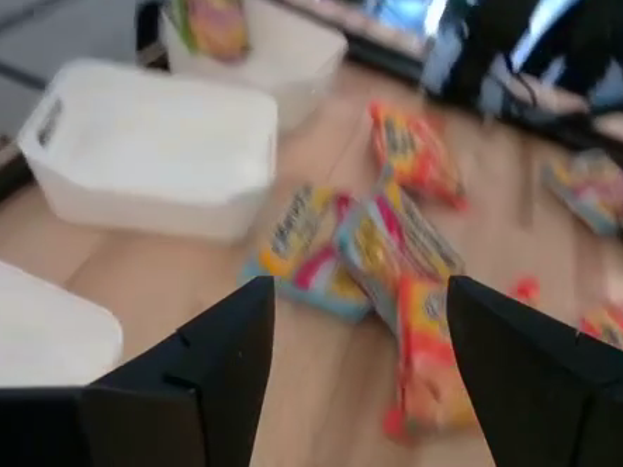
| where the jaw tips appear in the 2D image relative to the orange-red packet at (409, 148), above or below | Below. |
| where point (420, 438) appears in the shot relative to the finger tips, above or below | Below. |
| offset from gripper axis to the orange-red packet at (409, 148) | Right 9.4 centimeters; down 4.9 centimeters. |
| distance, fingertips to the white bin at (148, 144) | 41.2 centimeters. |
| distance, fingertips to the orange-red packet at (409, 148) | 44.7 centimeters. |
